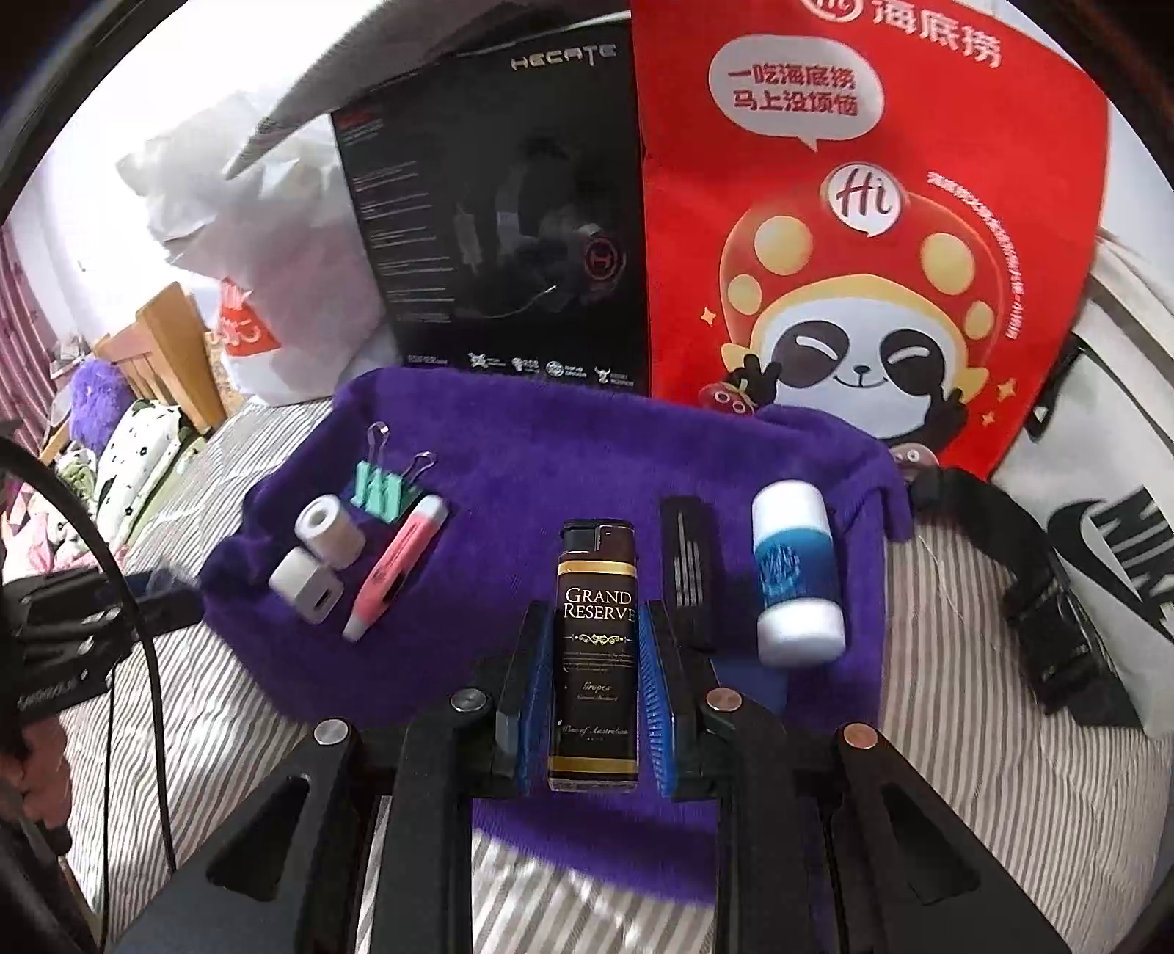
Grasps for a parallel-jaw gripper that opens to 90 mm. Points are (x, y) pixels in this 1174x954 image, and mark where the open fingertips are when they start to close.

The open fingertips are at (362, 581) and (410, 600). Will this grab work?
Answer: Yes

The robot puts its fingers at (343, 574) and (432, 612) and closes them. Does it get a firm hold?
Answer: No

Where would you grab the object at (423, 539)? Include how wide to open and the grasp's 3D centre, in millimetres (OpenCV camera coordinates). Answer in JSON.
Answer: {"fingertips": [[373, 559], [424, 583]], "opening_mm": 37, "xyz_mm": [-103, 37, 215]}

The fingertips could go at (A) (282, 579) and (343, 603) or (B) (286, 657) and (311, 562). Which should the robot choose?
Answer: A

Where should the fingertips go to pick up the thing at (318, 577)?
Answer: [[275, 597], [353, 578]]

